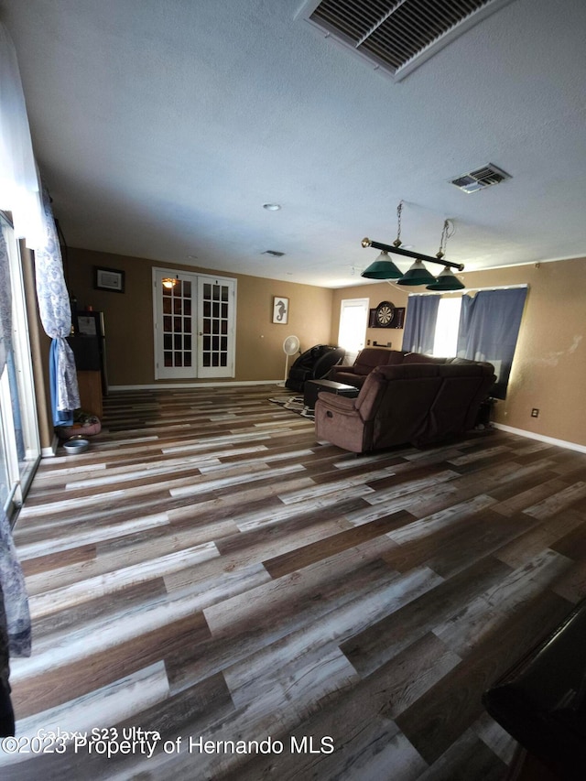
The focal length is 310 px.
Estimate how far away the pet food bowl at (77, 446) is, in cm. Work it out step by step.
Opposite edges: (62, 446), (89, 446)
Physical span ≈ 26.8 cm
Span in the image = 89 - 62 = 27 px
Depth = focal length × physical span / span in the image = 310 × 26.8 / 27 = 307.7 cm
